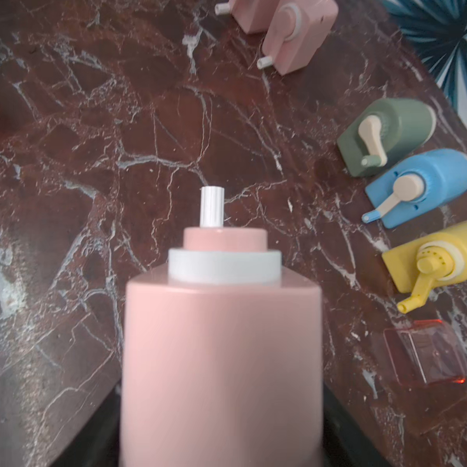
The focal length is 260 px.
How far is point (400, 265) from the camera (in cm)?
28.6
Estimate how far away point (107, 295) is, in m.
0.222
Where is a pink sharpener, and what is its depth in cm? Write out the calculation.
Location: (220, 344)
Edge pixels: (124, 326), (321, 326)
Span in pixels = 321 − 124 = 197 px
True span ≈ 5.3 cm
Distance from the camera = focal length × true span ÷ span in pixels = 260 × 5.3 ÷ 197 = 7.0 cm
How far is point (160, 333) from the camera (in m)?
0.066
